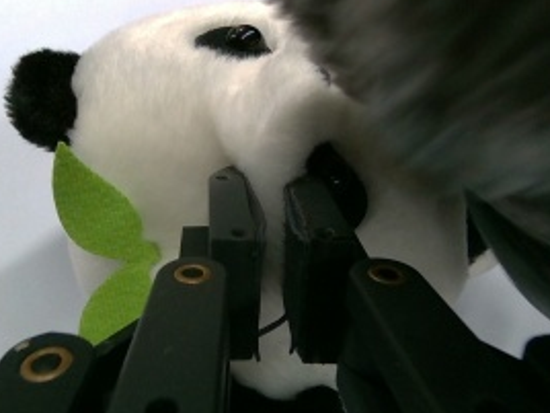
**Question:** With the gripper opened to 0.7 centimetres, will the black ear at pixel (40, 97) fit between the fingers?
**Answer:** Nope

